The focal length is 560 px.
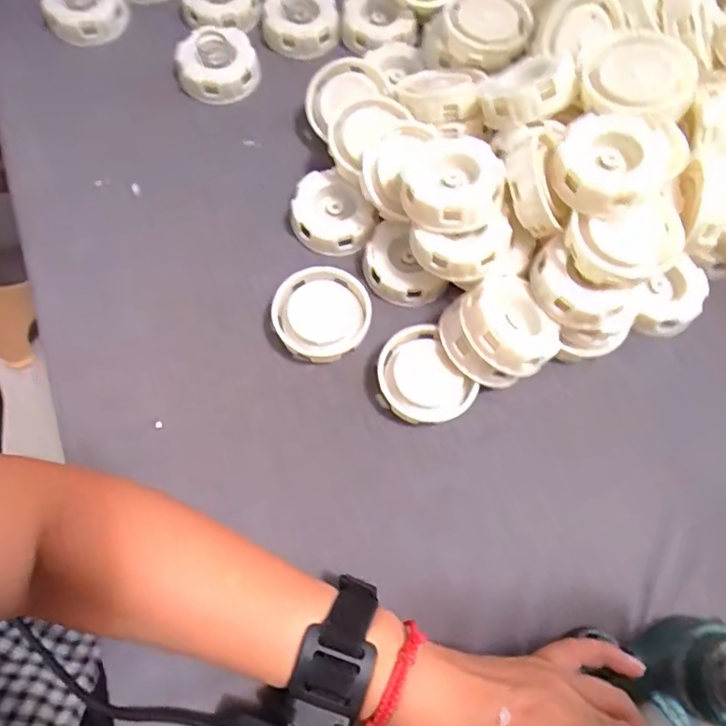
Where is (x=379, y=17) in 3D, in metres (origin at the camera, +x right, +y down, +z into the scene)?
(0.014, -0.295, 0.486)

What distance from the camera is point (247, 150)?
0.454 metres

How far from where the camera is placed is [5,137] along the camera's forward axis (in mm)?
433

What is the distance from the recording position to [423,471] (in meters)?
0.355

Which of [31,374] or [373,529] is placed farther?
[31,374]

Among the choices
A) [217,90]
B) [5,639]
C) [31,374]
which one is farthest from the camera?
[31,374]

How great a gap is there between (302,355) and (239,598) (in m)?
0.158

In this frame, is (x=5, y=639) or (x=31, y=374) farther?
(x=31, y=374)

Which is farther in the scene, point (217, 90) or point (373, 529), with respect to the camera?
point (217, 90)

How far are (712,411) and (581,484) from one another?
0.360ft

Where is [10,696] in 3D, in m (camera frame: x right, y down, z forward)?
(-0.227, 0.215, 0.360)

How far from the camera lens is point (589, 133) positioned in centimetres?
33.7

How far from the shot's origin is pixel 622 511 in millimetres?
355

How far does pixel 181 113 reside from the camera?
0.481 meters

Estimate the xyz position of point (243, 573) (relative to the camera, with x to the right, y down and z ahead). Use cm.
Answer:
(-6.1, 10.7, 28.5)

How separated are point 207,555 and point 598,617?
230 mm

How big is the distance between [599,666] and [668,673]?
3.9 cm

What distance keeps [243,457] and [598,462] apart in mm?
229

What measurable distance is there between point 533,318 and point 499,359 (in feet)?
0.132

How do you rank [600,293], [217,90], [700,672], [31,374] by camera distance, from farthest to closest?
[31,374]
[217,90]
[600,293]
[700,672]

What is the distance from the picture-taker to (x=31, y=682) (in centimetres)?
37.1

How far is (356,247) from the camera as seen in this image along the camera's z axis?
41.2cm

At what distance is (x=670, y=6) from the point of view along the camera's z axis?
1.330 feet
